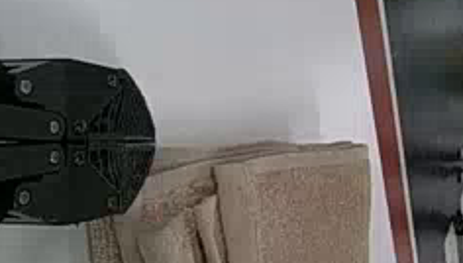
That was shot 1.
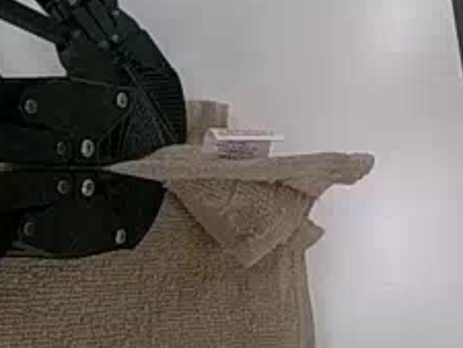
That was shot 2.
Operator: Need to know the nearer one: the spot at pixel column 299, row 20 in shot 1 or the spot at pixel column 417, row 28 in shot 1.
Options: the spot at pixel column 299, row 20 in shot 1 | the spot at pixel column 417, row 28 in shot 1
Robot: the spot at pixel column 299, row 20 in shot 1
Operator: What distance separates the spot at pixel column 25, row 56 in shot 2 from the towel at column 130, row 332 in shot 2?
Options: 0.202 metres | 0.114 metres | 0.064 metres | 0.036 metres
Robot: 0.202 metres
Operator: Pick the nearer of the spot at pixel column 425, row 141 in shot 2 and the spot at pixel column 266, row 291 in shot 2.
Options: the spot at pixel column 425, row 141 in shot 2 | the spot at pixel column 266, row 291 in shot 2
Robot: the spot at pixel column 266, row 291 in shot 2
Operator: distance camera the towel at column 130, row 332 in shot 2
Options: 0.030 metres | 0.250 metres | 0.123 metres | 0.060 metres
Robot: 0.250 metres
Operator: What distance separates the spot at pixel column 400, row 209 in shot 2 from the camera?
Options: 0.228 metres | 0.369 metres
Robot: 0.369 metres
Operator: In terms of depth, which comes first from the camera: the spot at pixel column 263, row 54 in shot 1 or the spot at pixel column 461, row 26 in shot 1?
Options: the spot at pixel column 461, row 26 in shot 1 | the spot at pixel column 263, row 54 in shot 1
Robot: the spot at pixel column 263, row 54 in shot 1
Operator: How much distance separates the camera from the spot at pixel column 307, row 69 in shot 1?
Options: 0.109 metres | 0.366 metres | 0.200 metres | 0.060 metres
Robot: 0.366 metres
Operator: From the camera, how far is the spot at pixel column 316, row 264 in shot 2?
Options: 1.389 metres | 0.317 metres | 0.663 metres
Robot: 0.317 metres
